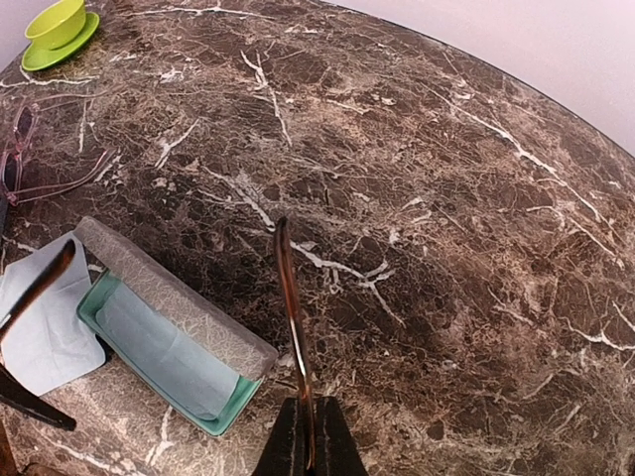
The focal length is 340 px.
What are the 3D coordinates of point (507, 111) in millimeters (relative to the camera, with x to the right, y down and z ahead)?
(254, -162, 363)

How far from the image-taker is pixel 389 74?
371 millimetres

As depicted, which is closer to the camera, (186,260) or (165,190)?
(186,260)

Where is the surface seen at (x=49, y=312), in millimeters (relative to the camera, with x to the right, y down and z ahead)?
(-243, 69, 250)

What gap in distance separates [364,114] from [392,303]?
0.200 metres

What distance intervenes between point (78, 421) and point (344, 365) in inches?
9.25

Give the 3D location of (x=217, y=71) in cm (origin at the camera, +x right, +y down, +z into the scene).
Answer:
(-10.8, -20.0, 36.4)

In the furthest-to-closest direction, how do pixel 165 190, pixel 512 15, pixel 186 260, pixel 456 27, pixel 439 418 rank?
pixel 456 27, pixel 512 15, pixel 165 190, pixel 186 260, pixel 439 418

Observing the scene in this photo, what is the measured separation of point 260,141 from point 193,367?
0.711 feet

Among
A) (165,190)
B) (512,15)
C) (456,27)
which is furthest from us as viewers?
(456,27)

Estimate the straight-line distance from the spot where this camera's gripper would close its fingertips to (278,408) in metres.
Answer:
0.163

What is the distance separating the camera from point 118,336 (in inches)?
9.60

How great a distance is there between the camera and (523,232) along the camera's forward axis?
299 mm

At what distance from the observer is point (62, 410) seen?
0.219 metres

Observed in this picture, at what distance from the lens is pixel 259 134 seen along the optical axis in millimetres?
328

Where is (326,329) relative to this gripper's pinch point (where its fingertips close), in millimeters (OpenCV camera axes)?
(14, 19, 166)

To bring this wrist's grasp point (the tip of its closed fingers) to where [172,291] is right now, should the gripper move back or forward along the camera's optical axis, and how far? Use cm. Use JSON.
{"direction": "forward", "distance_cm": 8.9}

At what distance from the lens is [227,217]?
0.293 m

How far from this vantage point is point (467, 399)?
0.239 m

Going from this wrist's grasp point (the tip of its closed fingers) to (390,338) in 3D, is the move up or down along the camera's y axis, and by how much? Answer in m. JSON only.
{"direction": "down", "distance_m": 0.027}

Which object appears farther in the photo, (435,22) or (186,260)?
(435,22)

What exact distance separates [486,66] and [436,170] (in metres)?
0.227

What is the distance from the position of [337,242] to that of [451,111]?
21.8cm

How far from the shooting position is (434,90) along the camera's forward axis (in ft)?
1.198

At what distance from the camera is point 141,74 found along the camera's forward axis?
364mm

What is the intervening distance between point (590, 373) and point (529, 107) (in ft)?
1.111

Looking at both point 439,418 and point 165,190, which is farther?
point 165,190
